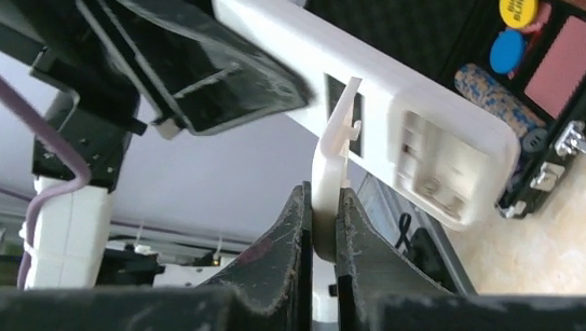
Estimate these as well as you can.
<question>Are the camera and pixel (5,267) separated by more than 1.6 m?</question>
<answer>no</answer>
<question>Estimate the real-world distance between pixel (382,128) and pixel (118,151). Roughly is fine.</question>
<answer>roughly 0.24 m</answer>
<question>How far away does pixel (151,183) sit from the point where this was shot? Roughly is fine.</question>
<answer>roughly 0.80 m</answer>
